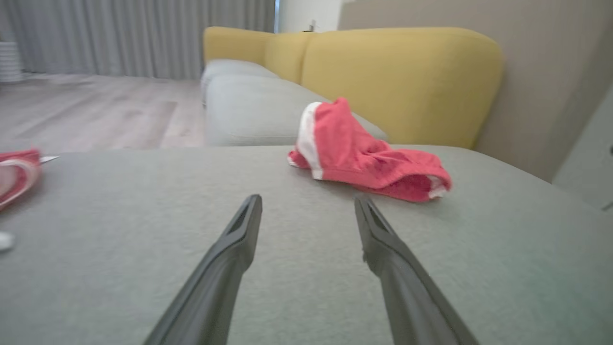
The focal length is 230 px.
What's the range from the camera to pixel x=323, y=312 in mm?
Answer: Pixel x=323, y=312 sits about 175 mm away.
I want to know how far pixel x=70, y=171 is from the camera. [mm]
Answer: Depth: 292 mm.
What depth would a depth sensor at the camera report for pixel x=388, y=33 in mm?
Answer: Estimated at 896 mm.
